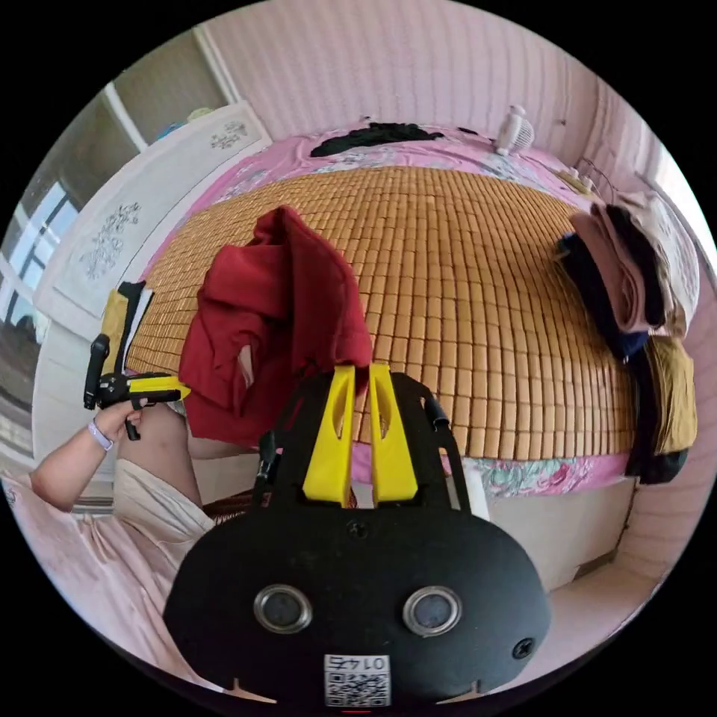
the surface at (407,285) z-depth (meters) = 0.33
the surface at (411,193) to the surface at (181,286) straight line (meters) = 0.71
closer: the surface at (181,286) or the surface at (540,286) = surface at (540,286)
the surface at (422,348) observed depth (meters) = 0.29
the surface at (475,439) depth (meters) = 0.24
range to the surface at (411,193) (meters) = 0.43
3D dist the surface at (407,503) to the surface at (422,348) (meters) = 0.26
